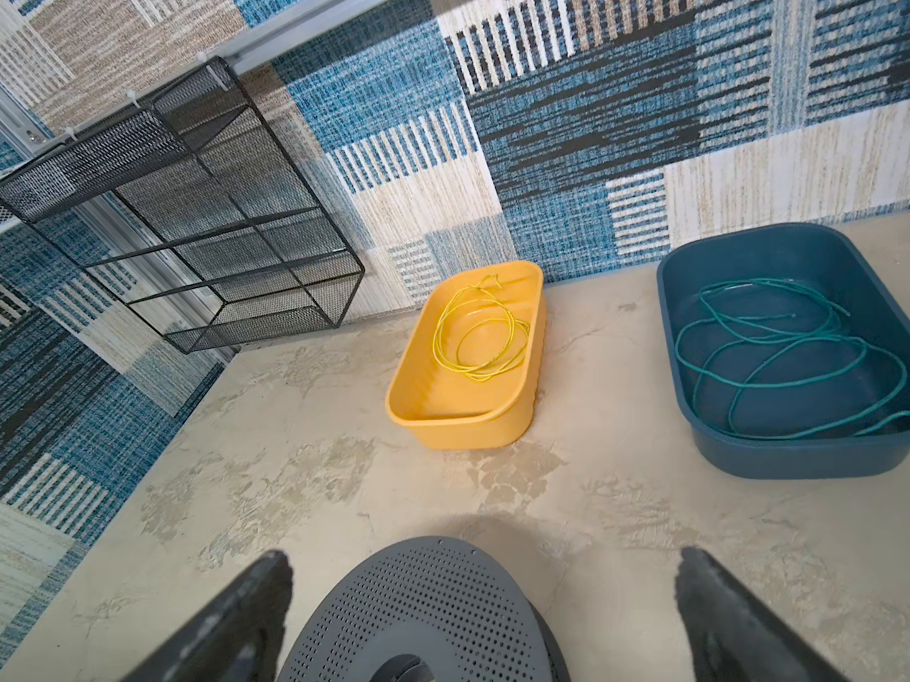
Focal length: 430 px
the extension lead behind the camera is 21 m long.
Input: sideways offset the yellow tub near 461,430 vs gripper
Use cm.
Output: Best guess: 2cm left.
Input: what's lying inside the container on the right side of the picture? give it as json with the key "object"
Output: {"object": "green cord"}
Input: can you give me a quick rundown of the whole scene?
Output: a yellow tub and a dark blue tub sit on a beige, worn-looking surface, each with a loose cord in it. a black mesh rack hangs on the left in front of a blue, white and brown patchwork-patterned backdrop. a dark grey perforated round object is at the bottom, between the gripper's fingers.
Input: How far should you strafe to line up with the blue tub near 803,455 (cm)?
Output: 22cm right, roughly.
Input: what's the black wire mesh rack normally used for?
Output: storing or organising small items
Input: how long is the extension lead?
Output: the extension lead is 21 m long.
